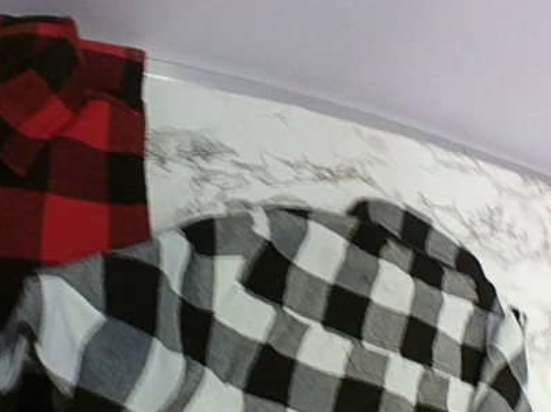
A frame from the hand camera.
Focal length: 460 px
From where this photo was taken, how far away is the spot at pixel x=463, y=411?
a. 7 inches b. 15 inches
b
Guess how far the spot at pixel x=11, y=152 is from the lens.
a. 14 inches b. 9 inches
b
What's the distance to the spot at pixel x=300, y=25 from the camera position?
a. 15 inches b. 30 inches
a
